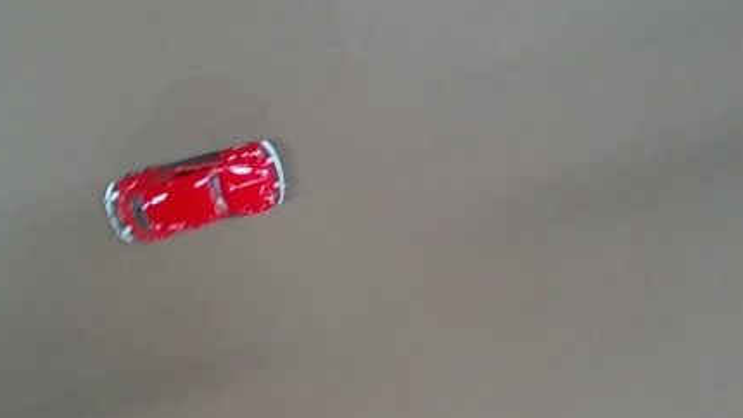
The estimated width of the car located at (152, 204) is 45 mm.
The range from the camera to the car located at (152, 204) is 430 mm.
